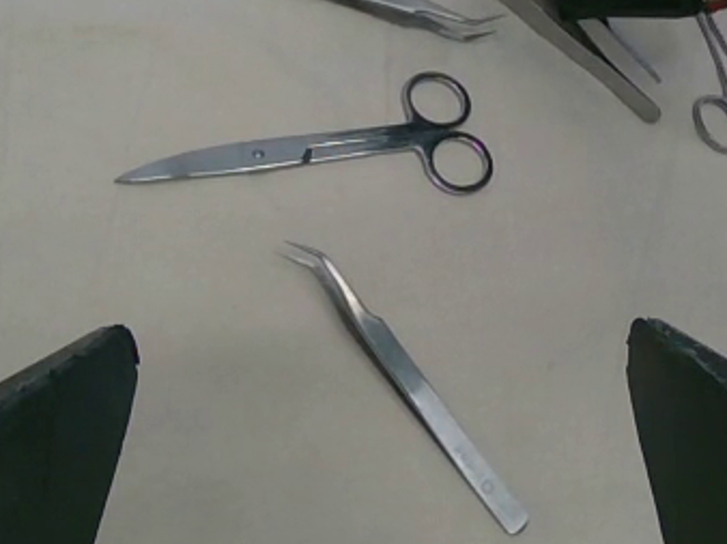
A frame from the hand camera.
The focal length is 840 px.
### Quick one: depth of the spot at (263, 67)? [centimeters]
30.6 cm.

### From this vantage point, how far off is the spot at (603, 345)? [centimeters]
30.4 cm.

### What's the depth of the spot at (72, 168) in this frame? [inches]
10.9 in.

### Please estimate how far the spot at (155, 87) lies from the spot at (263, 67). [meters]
0.039 m.

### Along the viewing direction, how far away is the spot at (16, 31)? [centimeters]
28.7 cm.

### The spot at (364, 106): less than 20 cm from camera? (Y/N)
N.

